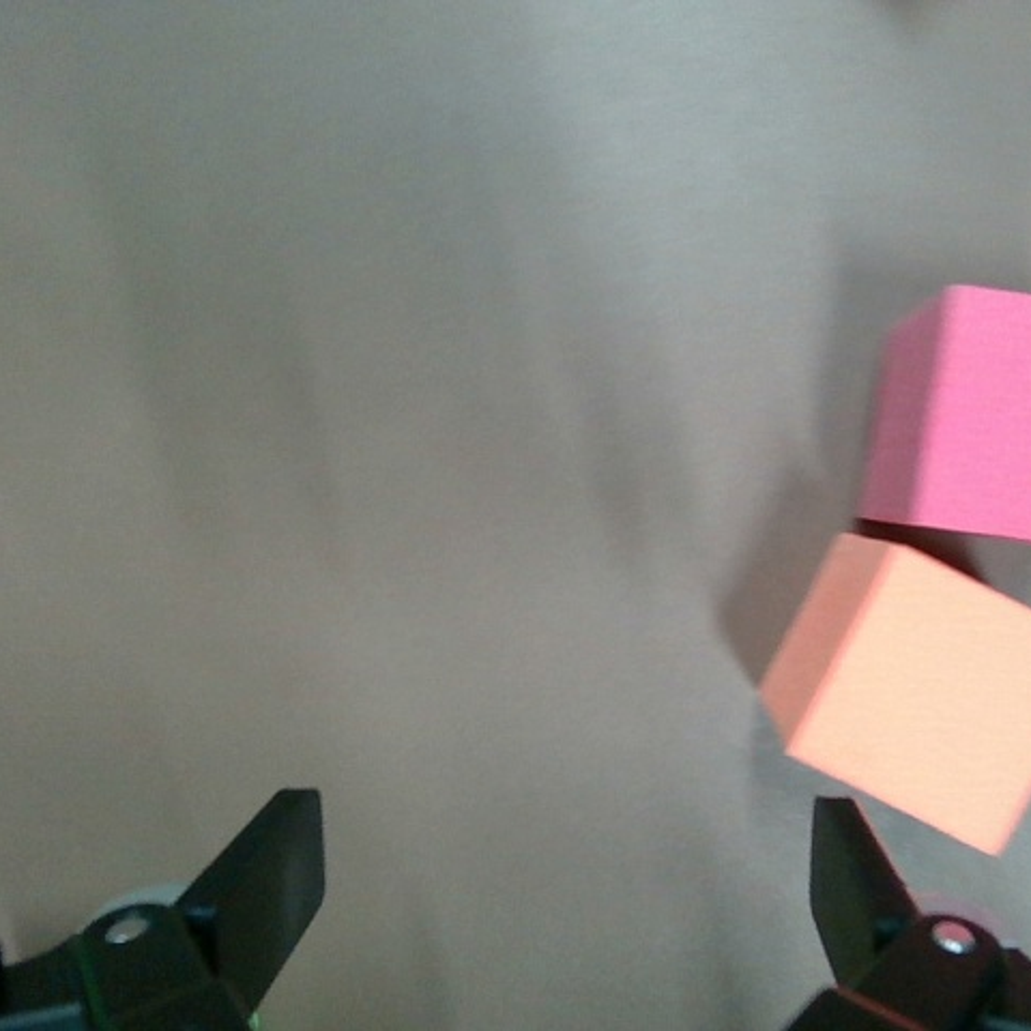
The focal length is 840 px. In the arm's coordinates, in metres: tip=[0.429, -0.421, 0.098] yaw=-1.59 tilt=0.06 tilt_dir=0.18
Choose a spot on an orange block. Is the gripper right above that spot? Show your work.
Orange block: pixel (933, 694)
Spot straight below the gripper: (593, 707)
Gap right in the picture: about 0.088 m
Gap up in the picture: about 0.018 m
Picture right, in the arm's axes = (cos(yaw), sin(yaw)) = (cos(-1.59), sin(-1.59)) = (-0.019, -1.000)
Picture up, in the arm's axes = (-sin(yaw), cos(yaw)) = (1.000, -0.019)
Move = gap right * picture right + gap up * picture up = 0.088 * (-0.019, -1.000) + 0.018 * (1.000, -0.019) = (0.016, -0.088) m
Goal = tip + move = (0.429, -0.421) + (0.016, -0.088) = (0.445, -0.509) m
Length of the move = sqrt(0.016^2 + (-0.088)^2) = 0.089 m
Lined up (within 0.02 m)? 0.089 >= 0.02, so no
